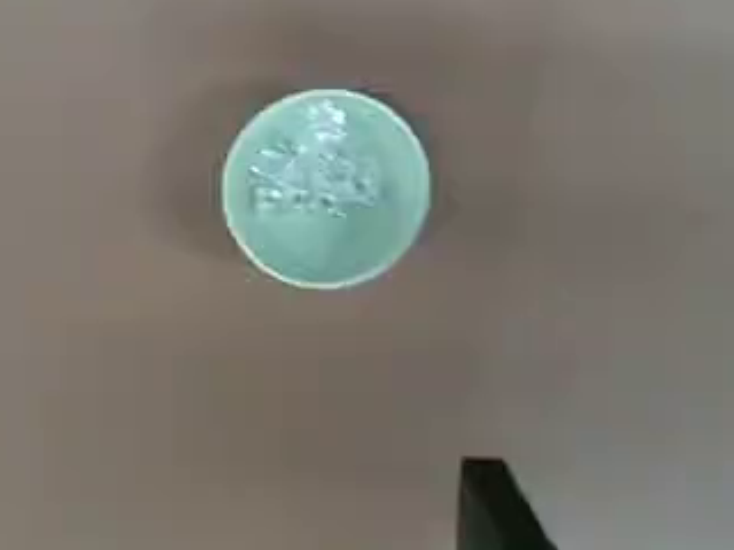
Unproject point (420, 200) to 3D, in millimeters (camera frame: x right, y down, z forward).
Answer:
(33, -48, 572)

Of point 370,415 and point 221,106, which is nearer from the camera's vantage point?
point 221,106

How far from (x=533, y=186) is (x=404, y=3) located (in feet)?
0.485

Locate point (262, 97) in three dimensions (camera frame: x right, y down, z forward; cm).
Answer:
(-6.5, -11.1, 54.6)

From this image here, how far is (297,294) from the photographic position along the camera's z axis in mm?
594

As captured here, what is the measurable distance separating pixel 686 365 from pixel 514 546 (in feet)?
1.904

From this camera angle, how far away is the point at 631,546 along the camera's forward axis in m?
0.707

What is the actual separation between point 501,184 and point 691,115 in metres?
0.131

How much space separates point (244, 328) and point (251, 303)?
0.019m

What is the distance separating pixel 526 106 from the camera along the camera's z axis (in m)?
0.578

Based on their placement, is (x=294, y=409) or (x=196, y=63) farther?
(x=294, y=409)

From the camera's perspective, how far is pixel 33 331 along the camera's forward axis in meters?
0.570

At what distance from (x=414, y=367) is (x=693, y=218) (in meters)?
0.211

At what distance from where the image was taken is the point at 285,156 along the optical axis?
54.3cm

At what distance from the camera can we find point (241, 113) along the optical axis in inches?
21.52

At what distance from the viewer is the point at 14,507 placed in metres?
0.611

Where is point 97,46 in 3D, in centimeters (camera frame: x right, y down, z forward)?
(-16.4, -13.9, 51.6)

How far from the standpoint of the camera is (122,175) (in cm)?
54.6

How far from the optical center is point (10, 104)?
0.518 m

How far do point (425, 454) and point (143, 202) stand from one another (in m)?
0.267
